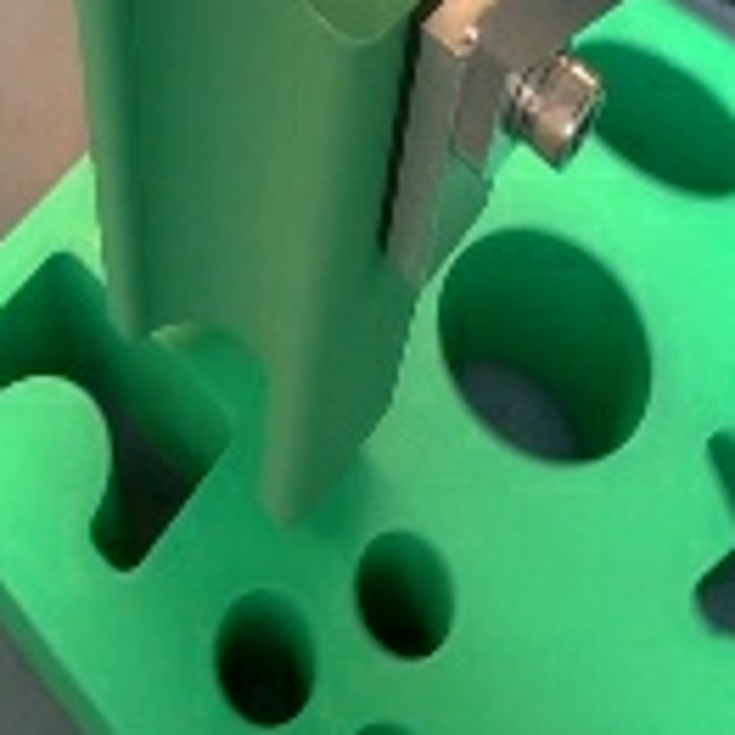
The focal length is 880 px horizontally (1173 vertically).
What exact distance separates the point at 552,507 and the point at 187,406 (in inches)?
3.47

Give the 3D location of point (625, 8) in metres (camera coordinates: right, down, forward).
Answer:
(0.079, -0.084, 0.280)

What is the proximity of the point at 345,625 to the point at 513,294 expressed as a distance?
0.098 metres

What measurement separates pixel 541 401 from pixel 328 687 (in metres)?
0.114

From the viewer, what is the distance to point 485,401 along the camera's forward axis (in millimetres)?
268

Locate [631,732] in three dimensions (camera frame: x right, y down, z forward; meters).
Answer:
(0.052, 0.054, 0.190)

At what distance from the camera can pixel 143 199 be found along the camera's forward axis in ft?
0.532

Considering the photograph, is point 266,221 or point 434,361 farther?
point 434,361

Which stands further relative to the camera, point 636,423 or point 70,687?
point 636,423

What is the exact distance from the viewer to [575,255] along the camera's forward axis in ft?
0.794

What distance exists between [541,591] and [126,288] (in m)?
0.101

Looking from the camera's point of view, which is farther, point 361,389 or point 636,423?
point 636,423

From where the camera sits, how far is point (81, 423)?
198 millimetres

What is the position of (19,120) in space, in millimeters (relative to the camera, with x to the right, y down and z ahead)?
(-124, -66, 295)

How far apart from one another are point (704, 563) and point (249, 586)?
9.9 cm

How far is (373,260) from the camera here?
0.135 m

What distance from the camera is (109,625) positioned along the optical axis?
0.593 ft

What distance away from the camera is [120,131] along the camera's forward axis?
15.1 cm

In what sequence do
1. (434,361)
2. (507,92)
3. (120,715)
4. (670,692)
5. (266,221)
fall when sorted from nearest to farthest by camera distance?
(507,92) < (266,221) < (120,715) < (670,692) < (434,361)

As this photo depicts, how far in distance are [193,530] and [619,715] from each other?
0.301 ft

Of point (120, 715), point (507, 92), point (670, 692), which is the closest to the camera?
point (507, 92)

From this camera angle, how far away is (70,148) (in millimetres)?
293

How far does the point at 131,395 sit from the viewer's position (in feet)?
0.793
